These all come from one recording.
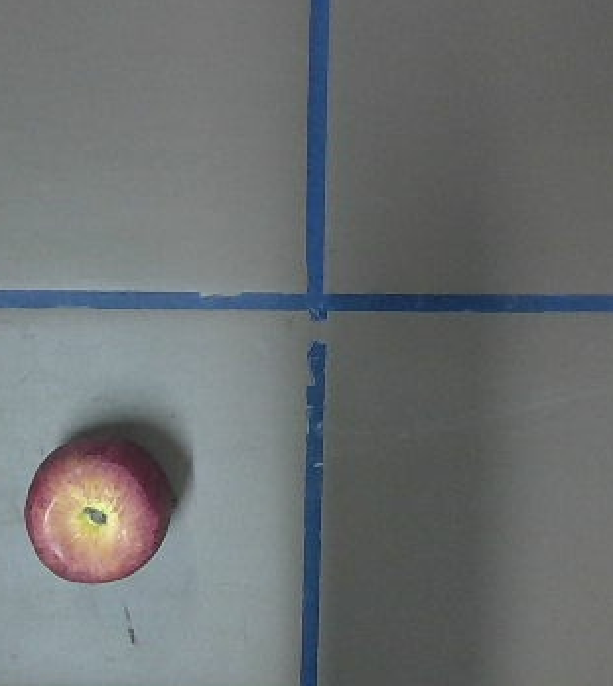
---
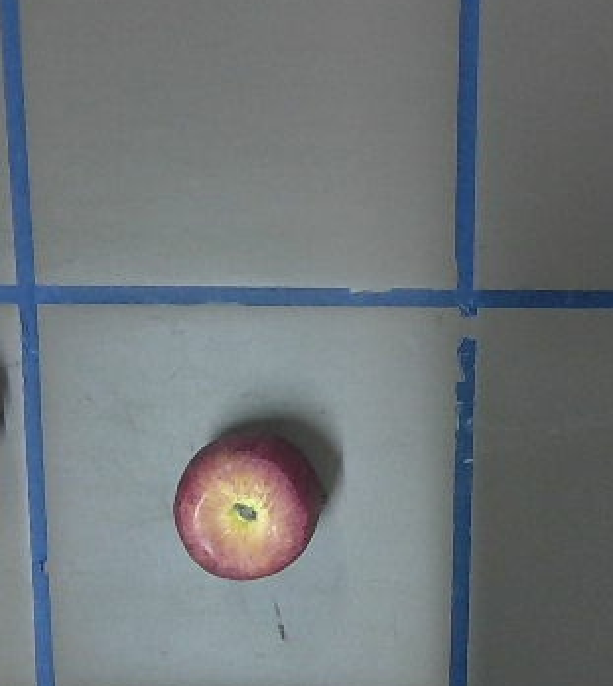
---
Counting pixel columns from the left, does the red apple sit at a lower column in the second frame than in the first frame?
no
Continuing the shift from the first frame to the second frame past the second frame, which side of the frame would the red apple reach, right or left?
right
